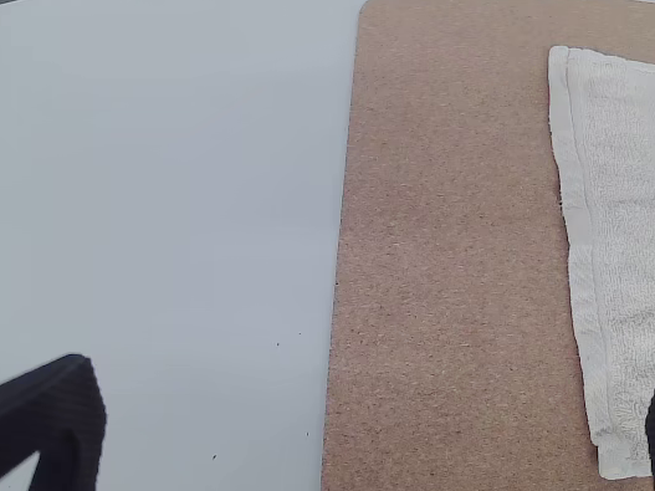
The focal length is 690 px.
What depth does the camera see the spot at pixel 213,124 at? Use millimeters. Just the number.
410
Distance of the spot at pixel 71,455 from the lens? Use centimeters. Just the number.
8.9
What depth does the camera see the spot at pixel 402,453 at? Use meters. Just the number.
0.292
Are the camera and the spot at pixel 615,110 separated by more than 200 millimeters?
yes
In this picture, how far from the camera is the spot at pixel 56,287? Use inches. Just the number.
14.2
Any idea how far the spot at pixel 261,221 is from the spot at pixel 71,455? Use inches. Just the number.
11.1
